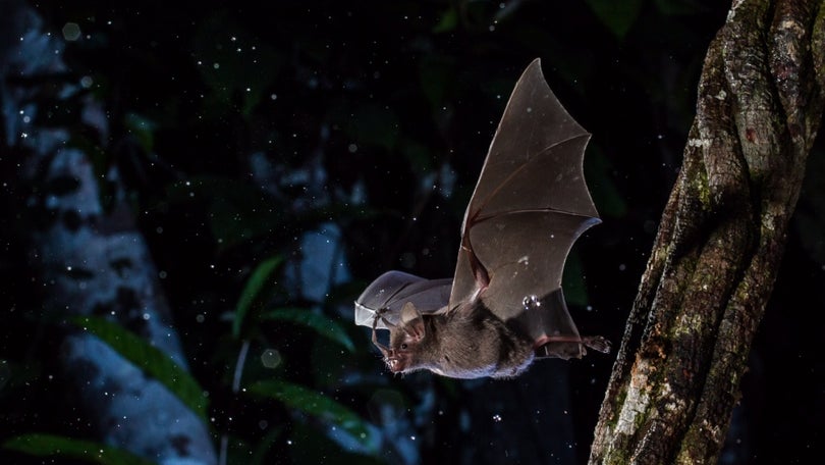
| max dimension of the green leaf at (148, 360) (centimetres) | 12.3 |
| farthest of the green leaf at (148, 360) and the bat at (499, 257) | green leaf |
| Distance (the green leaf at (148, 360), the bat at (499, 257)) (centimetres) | 46.1 |
